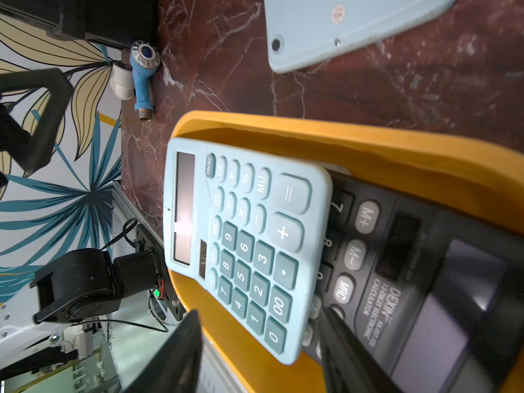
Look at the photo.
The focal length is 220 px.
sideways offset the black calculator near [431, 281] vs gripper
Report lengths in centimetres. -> Right: 7.9 centimetres.
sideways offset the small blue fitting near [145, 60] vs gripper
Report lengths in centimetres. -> Left: 16.7 centimetres.
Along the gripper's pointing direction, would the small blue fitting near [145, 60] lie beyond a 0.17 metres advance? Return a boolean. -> True
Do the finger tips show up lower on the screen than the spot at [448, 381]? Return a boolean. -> False.
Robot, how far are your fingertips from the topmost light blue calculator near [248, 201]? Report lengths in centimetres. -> Approx. 6.9 centimetres.
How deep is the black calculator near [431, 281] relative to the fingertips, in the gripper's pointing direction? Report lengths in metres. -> Approx. 0.013 metres.
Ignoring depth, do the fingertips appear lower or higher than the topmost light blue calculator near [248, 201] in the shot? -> Lower.
